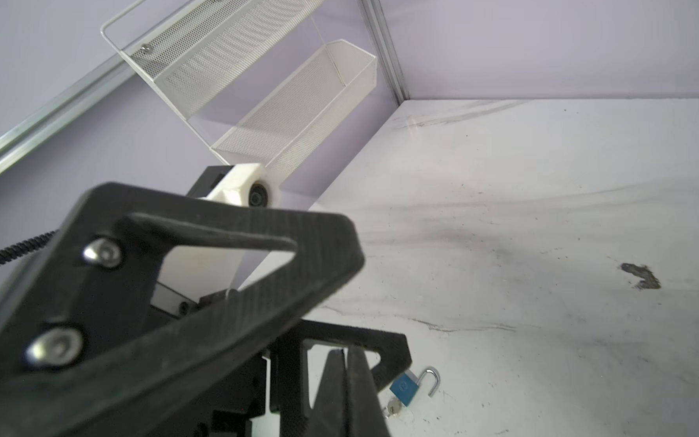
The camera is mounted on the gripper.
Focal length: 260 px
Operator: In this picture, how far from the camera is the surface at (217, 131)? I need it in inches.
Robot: Roughly 19.4 inches.
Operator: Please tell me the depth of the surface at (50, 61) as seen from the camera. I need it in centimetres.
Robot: Approximately 34.5 centimetres.
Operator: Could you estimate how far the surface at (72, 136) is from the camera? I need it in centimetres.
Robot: About 38.4 centimetres.
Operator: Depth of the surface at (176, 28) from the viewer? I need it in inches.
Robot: Approximately 15.9 inches.
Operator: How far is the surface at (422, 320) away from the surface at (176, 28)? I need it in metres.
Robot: I'd say 0.552 metres.
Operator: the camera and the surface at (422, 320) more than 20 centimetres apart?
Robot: Yep.
